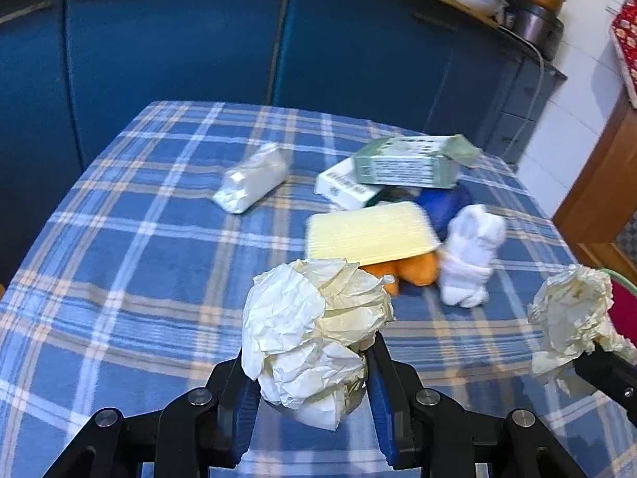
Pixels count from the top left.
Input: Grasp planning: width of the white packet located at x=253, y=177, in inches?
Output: 1.3 inches.
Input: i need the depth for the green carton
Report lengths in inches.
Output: 9.5 inches.
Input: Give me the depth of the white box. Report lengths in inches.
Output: 10.8 inches.
